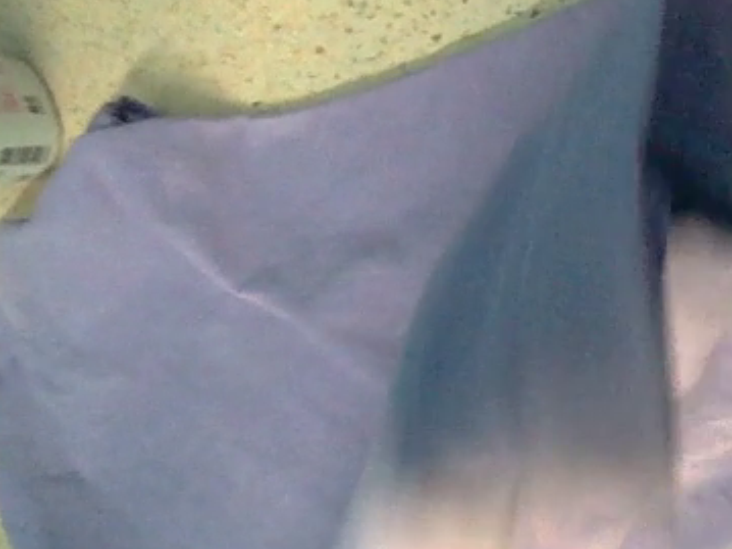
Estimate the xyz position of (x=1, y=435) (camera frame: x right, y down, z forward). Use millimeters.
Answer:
(-225, 100, 505)

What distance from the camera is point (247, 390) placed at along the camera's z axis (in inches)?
13.46

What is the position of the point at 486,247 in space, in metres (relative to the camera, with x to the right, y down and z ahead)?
(0.037, -0.008, 0.240)

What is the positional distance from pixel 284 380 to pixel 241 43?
13.4 cm

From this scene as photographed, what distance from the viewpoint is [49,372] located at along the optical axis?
461mm

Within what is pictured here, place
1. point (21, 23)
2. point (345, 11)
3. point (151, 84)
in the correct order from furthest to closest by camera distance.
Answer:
point (21, 23), point (151, 84), point (345, 11)

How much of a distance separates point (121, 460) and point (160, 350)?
76 millimetres

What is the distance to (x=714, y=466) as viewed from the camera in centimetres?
20.9

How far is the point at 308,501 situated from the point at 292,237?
10.7cm

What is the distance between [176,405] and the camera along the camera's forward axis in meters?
0.380

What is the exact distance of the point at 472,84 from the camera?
0.820 ft

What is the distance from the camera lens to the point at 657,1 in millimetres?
183

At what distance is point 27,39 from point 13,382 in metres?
0.199

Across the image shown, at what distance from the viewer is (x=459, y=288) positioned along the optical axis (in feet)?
0.806

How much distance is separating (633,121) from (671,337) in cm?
5.4

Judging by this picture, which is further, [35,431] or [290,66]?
[35,431]

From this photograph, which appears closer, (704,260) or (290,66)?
(704,260)

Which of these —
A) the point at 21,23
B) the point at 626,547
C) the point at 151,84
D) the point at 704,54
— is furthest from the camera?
the point at 21,23

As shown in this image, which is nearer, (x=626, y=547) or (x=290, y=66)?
(x=626, y=547)

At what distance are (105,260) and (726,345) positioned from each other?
0.303m

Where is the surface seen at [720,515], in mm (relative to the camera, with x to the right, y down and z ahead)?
(97, 66, 209)

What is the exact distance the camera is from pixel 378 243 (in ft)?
0.928

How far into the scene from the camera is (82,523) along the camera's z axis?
45.8cm
